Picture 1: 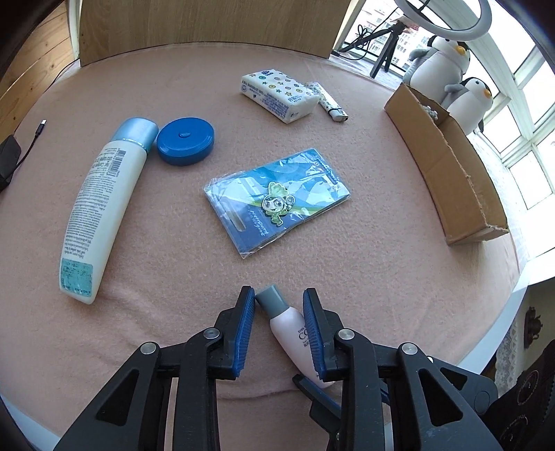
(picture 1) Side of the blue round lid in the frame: left.
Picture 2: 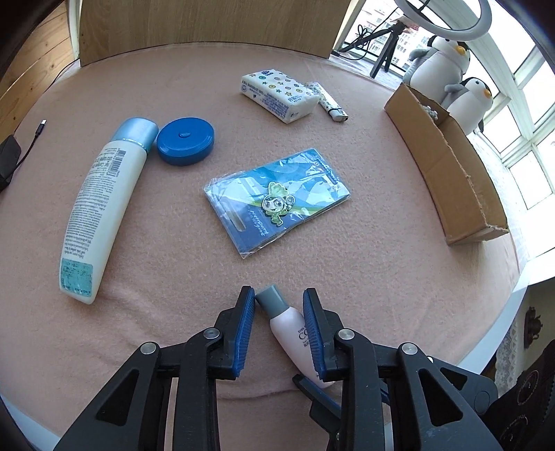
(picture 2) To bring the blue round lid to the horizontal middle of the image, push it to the right.
